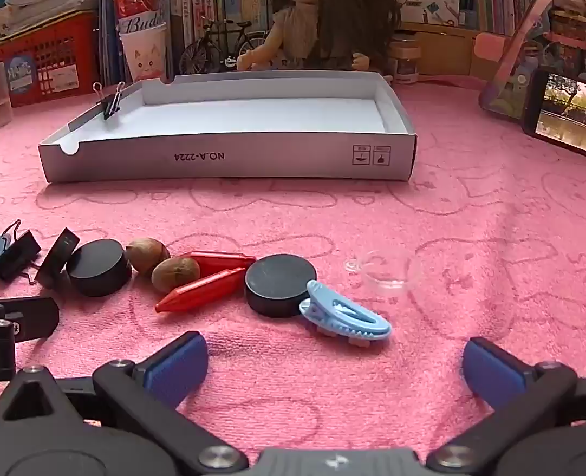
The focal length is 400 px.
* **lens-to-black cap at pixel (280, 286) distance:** 0.18 meters.
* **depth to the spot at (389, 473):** 0.05 meters.
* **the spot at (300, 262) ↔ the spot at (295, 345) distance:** 0.04 meters.
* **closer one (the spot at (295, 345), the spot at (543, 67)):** The spot at (295, 345).
